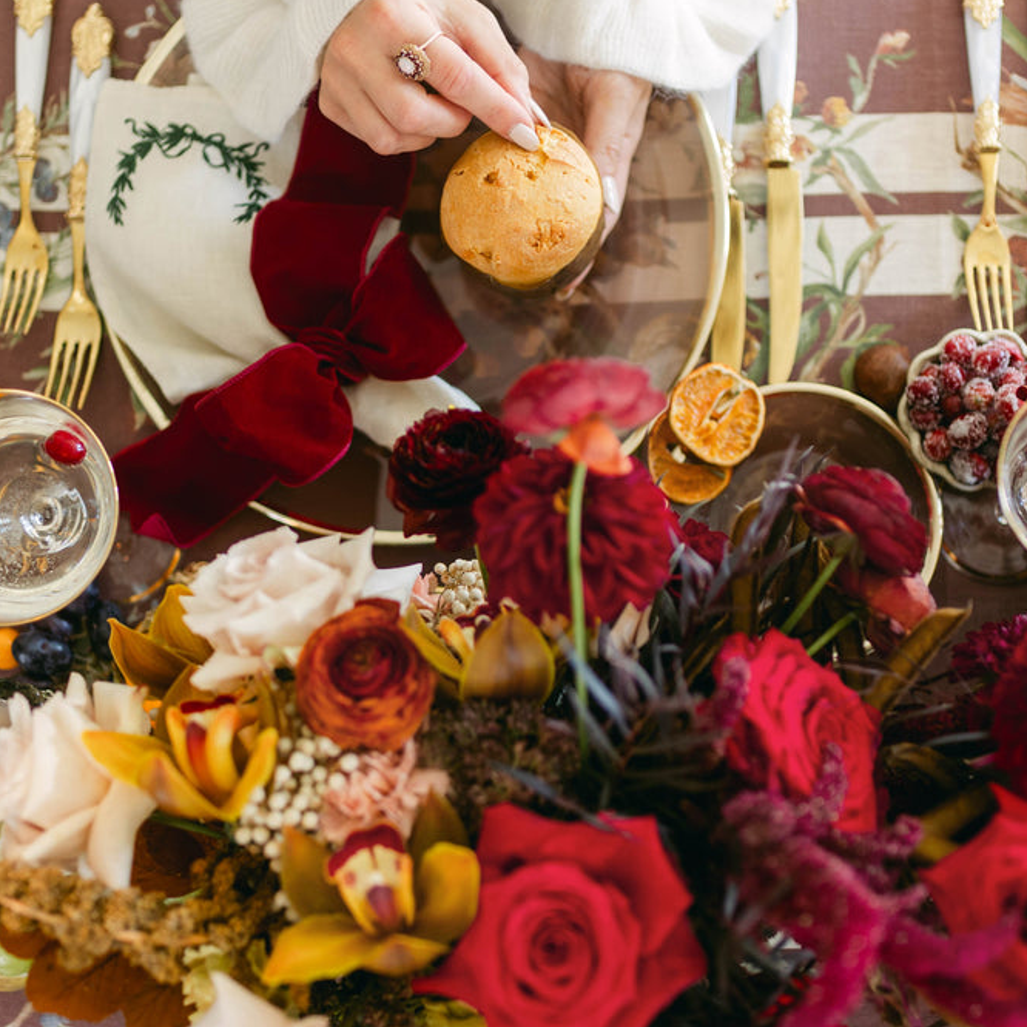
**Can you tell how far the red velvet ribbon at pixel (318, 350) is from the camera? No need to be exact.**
roughly 58 centimetres

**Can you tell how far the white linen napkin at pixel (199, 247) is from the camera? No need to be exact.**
roughly 60 centimetres

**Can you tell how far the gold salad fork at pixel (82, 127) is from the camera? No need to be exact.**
roughly 65 centimetres

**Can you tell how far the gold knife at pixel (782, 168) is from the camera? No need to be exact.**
roughly 63 centimetres

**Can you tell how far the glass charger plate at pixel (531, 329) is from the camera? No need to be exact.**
roughly 61 centimetres

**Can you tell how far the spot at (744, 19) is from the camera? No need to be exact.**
roughly 60 centimetres

